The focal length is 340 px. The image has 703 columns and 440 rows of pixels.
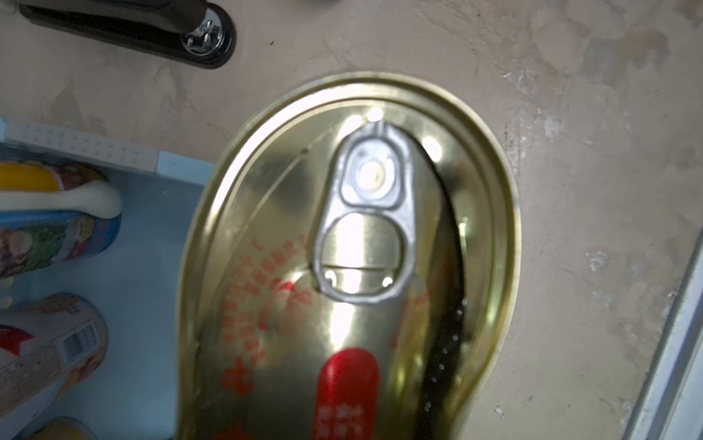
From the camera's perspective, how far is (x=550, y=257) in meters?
0.238

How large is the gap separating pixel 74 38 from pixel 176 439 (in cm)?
27.0

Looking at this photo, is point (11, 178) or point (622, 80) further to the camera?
point (622, 80)

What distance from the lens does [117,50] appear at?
220 mm

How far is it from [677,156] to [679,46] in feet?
0.199

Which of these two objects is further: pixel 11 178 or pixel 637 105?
pixel 637 105

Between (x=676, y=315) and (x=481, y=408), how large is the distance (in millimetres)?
136

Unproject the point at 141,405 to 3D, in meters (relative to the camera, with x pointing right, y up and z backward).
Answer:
(-0.160, -0.132, -0.234)

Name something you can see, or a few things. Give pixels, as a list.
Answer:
- oval tin [343, 313]

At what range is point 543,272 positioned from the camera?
0.784 feet

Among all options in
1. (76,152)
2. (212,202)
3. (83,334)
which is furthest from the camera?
(83,334)

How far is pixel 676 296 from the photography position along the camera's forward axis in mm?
242

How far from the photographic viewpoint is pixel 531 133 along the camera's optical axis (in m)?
0.233

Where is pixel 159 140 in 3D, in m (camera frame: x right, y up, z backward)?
(-0.134, 0.051, -0.224)

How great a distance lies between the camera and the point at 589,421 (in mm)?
247

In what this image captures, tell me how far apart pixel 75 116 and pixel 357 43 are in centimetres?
19.9

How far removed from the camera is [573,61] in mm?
231

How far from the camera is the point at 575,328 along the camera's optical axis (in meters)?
0.242
